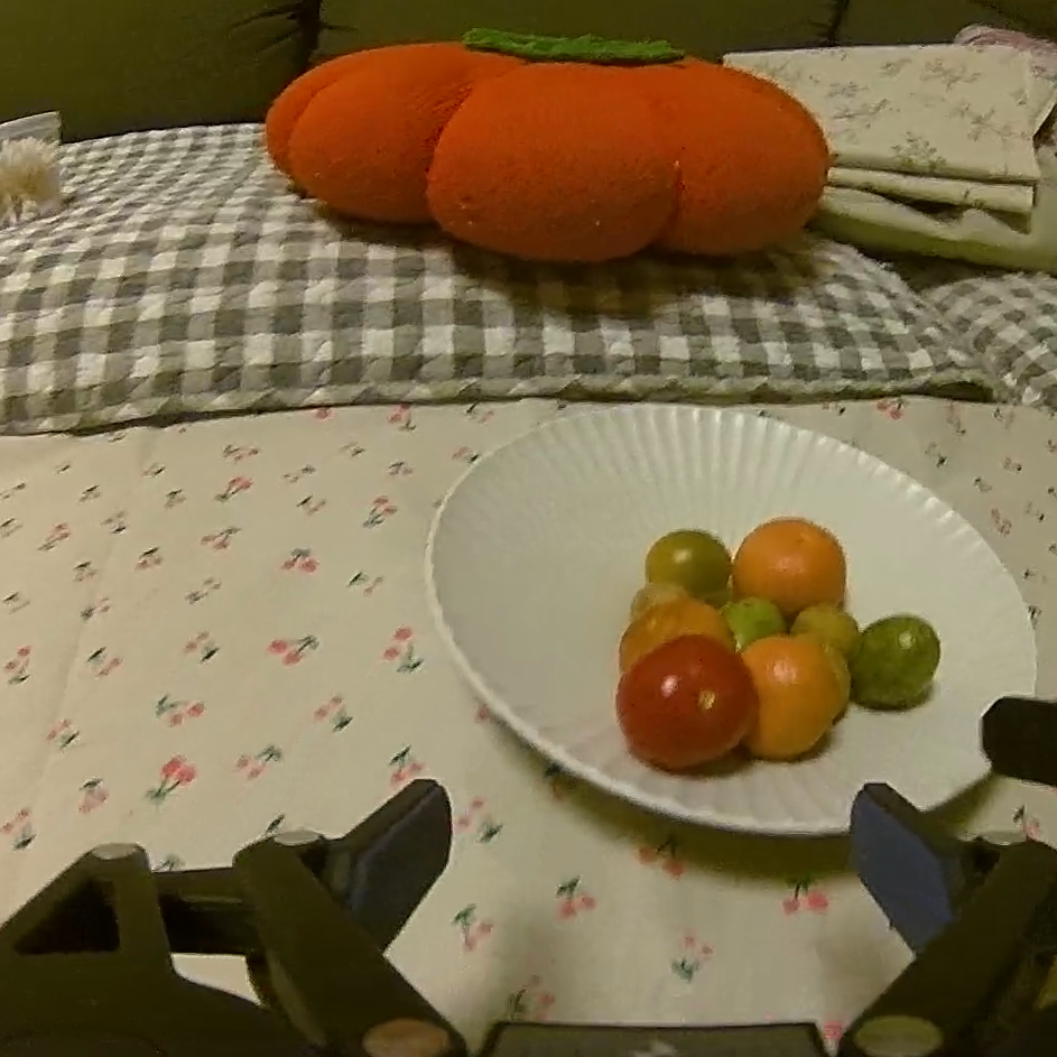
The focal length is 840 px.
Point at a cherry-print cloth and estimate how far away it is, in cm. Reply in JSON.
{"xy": [179, 642], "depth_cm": 26.8}
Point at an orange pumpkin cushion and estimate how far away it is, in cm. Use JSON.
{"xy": [559, 157], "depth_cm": 36.8}
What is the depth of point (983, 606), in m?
0.293
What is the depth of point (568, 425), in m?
0.334
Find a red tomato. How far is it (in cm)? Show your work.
Location: (691, 694)
Endpoints: (624, 734), (748, 672)
Span in the image = sqrt((748 - 624)^2 + (734 - 672)^2) = 139 px
Actual span: about 3.6 cm
Depth = focal length * actual span / span in the image = 840 * 3.6 / 139 = 21.8 cm
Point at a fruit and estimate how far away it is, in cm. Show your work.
Location: (789, 562)
Endpoints: (741, 544), (844, 590)
Span in the image = sqrt((844 - 741)^2 + (590 - 544)^2) = 113 px
Actual span: about 4.1 cm
Depth = focal length * actual span / span in the image = 840 * 4.1 / 113 = 30.5 cm
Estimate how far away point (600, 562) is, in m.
0.311
